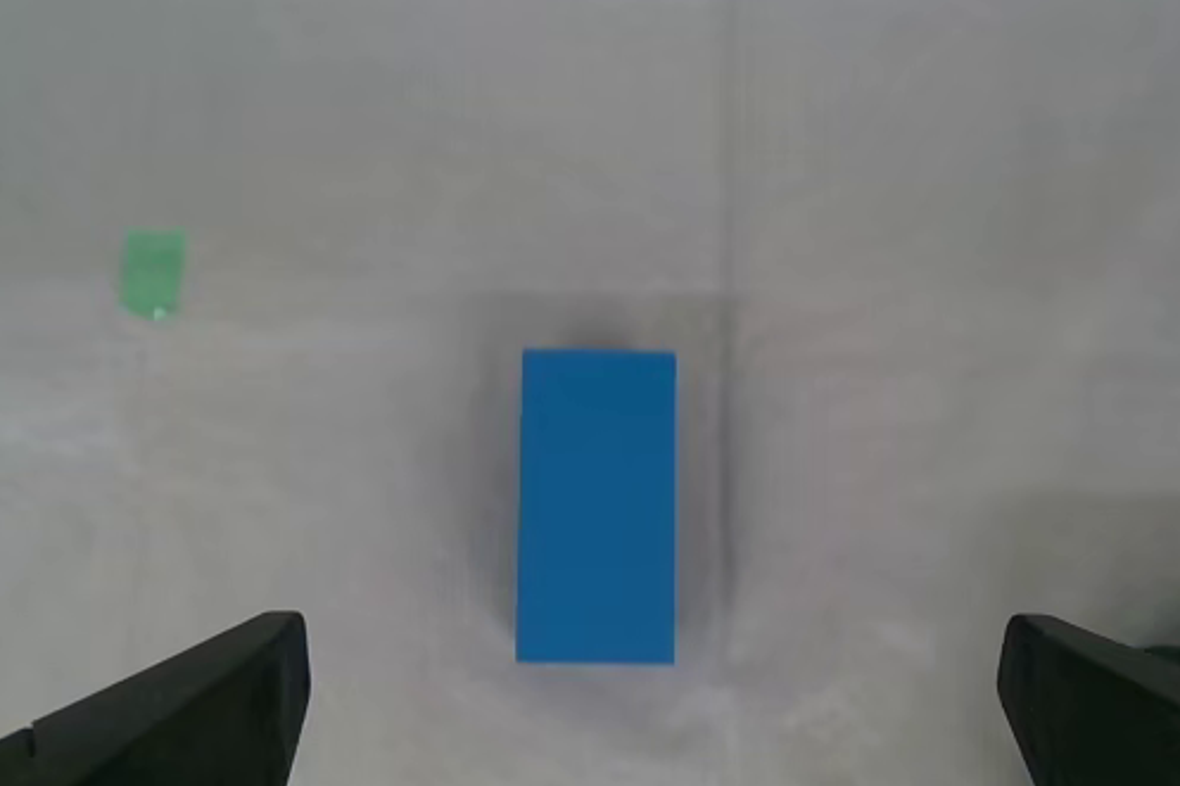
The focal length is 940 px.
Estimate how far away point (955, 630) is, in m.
0.263
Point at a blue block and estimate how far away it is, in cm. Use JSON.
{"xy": [597, 599], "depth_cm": 23.2}
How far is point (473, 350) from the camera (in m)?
0.271
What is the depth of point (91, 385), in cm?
27.1
